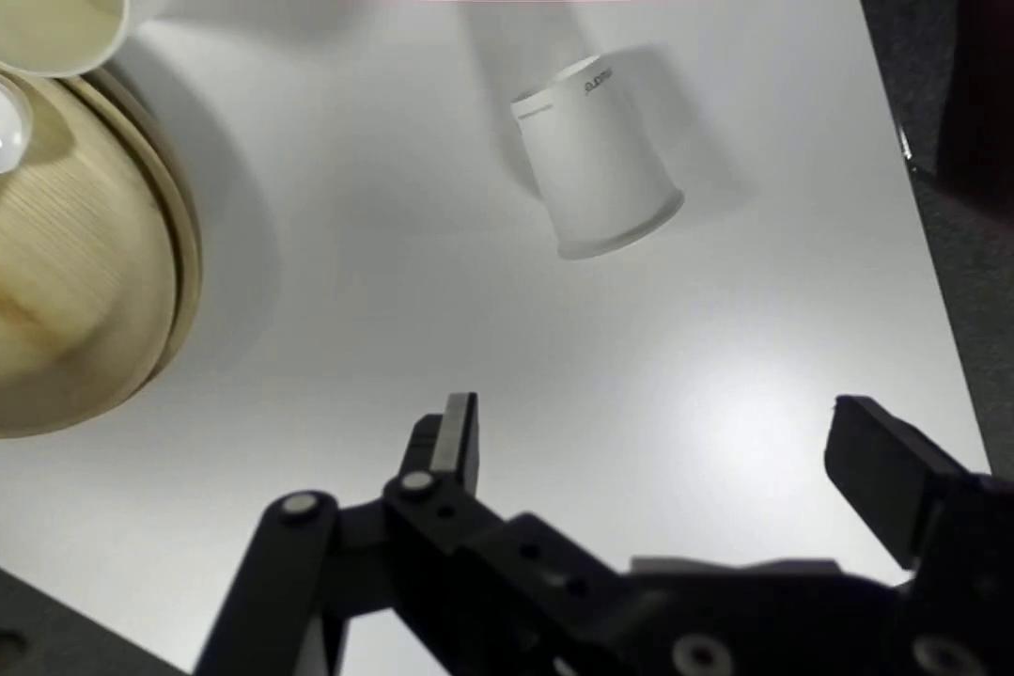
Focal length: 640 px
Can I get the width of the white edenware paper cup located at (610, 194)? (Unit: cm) about 6.5cm
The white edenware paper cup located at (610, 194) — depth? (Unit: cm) about 33.4cm
